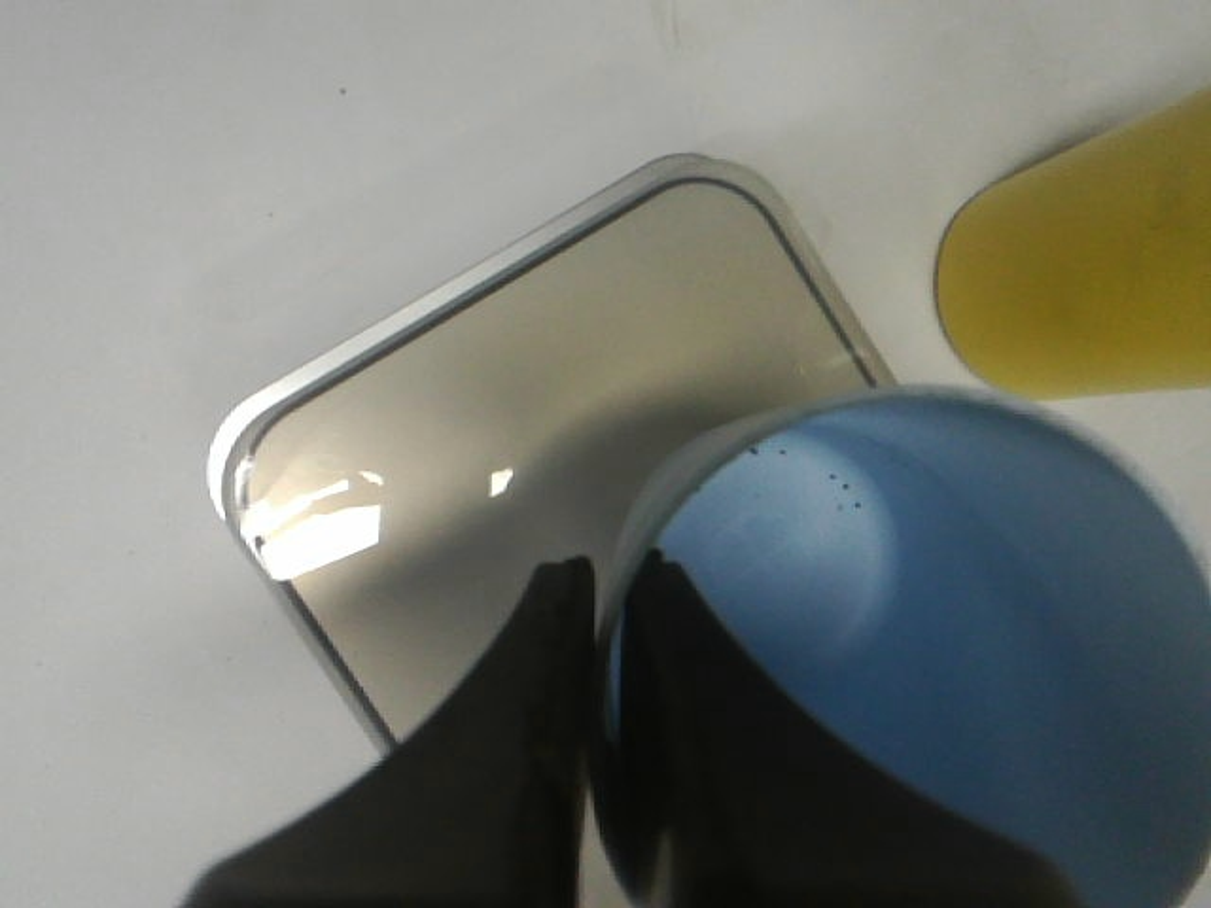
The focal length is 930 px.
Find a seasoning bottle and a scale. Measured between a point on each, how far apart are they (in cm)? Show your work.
Seasoning bottle: at (1098, 265), depth ≈ 19.5 cm
Scale: at (551, 398), depth ≈ 20.1 cm
Gap across the image ≈ 11.8 cm
Depth gap = 20.1 − 19.5 = 0.6 cm
Straight-line distance = √(gap across the image² + depth gap²) = √(11.8² + 0.6²) = 11.8 cm
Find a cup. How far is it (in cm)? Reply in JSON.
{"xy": [947, 627], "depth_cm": 17.1}
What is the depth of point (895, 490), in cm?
18.2
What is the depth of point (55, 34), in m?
0.223
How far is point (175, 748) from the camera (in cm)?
22.0
